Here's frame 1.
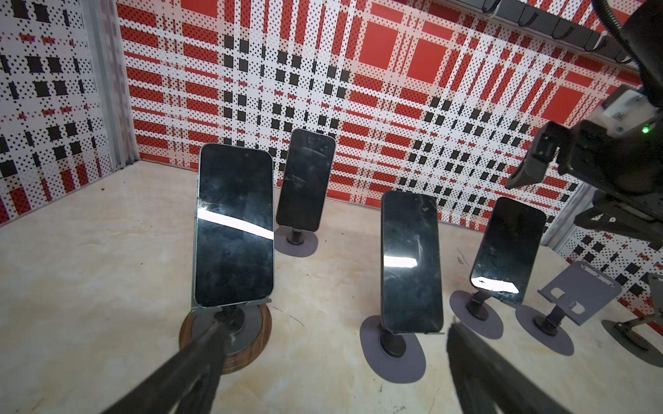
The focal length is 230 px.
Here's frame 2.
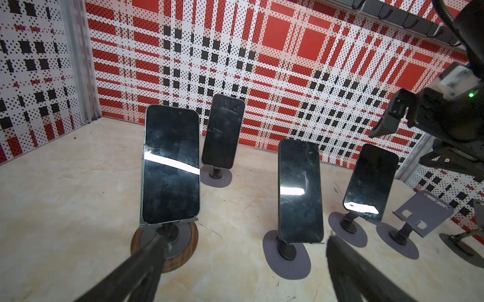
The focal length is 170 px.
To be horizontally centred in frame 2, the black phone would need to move left.
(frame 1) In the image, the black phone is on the right.
